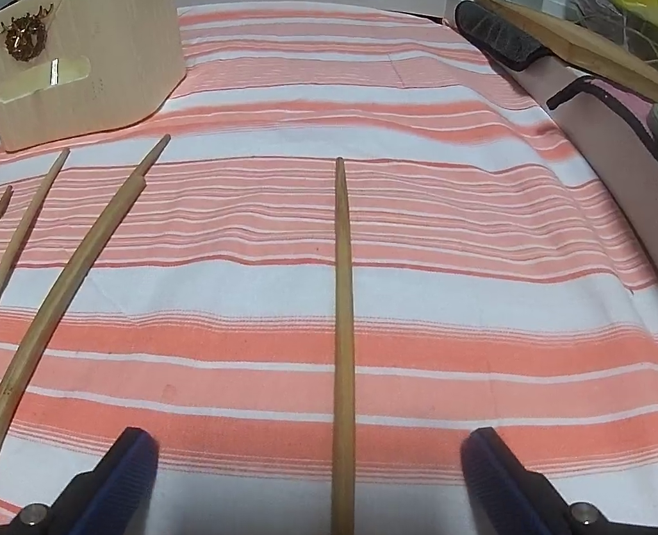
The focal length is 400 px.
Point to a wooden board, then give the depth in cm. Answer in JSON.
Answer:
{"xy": [590, 45], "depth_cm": 23.2}

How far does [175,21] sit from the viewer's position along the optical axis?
275 mm

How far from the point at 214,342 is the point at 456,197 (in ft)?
0.432

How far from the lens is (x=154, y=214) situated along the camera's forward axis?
17.6 cm

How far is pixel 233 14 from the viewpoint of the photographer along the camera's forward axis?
503 millimetres

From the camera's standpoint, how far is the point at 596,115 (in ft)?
0.628

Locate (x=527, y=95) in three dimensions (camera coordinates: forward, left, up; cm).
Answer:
(29.1, -17.4, 15.5)

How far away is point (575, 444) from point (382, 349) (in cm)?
7.5

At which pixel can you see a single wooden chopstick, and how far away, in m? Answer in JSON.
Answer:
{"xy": [344, 386], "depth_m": 0.119}

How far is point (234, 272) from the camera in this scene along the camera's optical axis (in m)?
0.151

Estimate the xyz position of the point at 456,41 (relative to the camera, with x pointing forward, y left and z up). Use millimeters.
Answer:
(414, -159, 284)

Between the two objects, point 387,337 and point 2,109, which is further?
point 2,109

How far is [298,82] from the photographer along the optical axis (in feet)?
0.944

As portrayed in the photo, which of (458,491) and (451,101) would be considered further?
(451,101)

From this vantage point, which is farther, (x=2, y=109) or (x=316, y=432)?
(x=2, y=109)

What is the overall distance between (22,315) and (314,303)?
12.8cm

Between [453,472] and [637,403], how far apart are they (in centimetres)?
8.1

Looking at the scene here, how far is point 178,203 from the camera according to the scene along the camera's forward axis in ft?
0.596

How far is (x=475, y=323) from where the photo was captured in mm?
136
